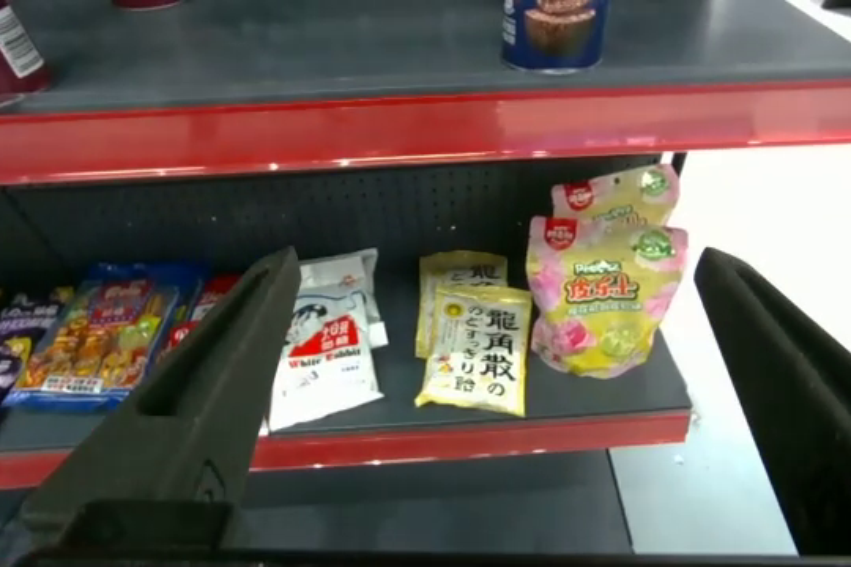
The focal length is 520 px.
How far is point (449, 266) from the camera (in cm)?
77.9
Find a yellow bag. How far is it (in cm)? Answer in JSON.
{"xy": [481, 355], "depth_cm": 66.6}
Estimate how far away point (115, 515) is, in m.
0.063
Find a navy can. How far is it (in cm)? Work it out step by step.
Location: (552, 32)
Opposite edges: (501, 36), (602, 36)
Apparent size = 602 − 501 = 101 px
Actual size ≈ 6.2 cm
Depth = focal length × actual size / apparent size = 520 × 6.2 / 101 = 31.9 cm
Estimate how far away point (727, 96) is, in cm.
32.9
